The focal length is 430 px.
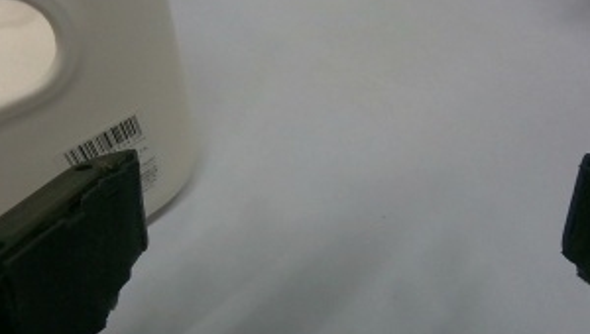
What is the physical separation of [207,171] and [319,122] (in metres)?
0.066

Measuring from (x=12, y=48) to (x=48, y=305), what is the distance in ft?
0.881

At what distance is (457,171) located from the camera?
0.210 metres

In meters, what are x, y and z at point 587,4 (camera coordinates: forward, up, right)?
(0.315, 0.126, 0.227)

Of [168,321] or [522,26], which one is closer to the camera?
[168,321]

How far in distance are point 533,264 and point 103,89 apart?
0.589 ft

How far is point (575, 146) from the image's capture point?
0.220m

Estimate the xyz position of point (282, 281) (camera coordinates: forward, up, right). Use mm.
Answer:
(174, -46, -5)

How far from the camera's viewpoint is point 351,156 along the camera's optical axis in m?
0.217

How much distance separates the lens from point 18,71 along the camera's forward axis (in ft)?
0.847

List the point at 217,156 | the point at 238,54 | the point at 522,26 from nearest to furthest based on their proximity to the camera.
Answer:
1. the point at 217,156
2. the point at 238,54
3. the point at 522,26

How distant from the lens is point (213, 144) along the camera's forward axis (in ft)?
0.728

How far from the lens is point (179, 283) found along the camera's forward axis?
17.4 centimetres

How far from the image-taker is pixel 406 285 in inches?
6.82

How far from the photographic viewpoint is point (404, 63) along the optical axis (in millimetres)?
266

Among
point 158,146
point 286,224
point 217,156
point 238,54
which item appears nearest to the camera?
point 158,146

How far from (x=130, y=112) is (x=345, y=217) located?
0.331ft

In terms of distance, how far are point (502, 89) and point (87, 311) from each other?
0.816 feet

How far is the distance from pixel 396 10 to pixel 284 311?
23.4 cm

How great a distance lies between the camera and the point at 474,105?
0.793 ft

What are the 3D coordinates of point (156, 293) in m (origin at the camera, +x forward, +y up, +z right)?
(0.172, -0.050, -0.054)

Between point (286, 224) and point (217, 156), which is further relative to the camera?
point (217, 156)

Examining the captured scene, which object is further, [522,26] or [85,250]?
[522,26]
